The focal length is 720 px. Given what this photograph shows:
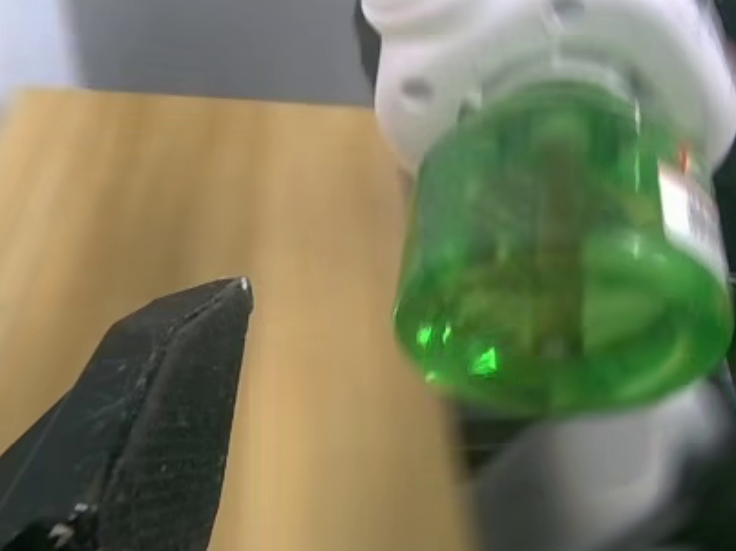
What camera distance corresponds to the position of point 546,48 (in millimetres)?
97

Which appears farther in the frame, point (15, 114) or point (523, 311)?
point (15, 114)

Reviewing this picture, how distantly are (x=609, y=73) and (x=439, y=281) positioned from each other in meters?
0.038

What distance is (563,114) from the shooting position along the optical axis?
3.63 inches

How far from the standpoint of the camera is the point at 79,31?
0.746 m

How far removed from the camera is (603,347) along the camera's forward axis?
0.091m

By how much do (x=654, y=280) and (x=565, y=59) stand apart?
3.4 cm

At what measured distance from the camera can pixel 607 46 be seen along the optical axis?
9.7 centimetres

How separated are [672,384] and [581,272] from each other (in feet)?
0.072

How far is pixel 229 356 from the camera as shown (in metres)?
0.094

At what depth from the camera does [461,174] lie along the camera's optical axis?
96 millimetres

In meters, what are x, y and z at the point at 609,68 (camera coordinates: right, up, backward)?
(0.034, 0.029, -0.098)

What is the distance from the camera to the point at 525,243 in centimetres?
8.4

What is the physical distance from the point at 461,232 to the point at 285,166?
1.484 ft

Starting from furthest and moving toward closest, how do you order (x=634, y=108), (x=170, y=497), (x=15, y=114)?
(x=15, y=114), (x=634, y=108), (x=170, y=497)

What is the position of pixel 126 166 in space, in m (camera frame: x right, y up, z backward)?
(-0.167, 0.076, -0.513)

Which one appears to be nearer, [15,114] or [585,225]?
[585,225]

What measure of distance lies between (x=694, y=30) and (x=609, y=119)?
0.022 metres

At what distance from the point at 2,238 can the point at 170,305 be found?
41.4 cm

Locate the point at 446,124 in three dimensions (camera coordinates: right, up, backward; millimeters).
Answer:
(12, 23, -109)

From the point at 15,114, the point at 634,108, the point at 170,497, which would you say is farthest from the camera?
the point at 15,114

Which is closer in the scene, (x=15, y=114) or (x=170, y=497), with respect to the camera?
(x=170, y=497)

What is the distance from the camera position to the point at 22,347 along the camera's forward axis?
397mm
